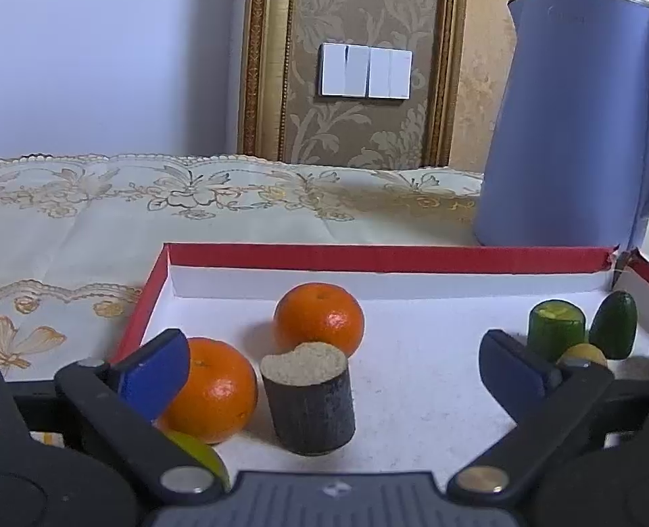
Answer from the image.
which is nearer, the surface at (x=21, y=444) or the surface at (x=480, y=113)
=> Of the surface at (x=21, y=444) and the surface at (x=480, y=113), the lower depth value goes to the surface at (x=21, y=444).
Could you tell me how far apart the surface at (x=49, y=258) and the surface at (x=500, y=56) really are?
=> The segment joining the surface at (x=49, y=258) and the surface at (x=500, y=56) has a length of 98.7 cm.
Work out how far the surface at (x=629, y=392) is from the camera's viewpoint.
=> The z-distance from the camera to the surface at (x=629, y=392) is 8.5 cm.
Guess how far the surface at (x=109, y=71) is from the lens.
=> From the viewpoint of this photo, the surface at (x=109, y=71) is 76.4 cm away.
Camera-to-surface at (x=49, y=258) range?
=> From where the picture was taken, the surface at (x=49, y=258) is about 32.2 cm away.
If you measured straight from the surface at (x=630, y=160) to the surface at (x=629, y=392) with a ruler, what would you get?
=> The straight-line distance between the surface at (x=630, y=160) and the surface at (x=629, y=392) is 32.1 cm.
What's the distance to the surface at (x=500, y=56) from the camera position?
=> Measured from the camera, the surface at (x=500, y=56) is 98.3 cm away.
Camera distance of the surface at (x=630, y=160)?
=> Judging by eye, the surface at (x=630, y=160) is 33.3 cm from the camera.
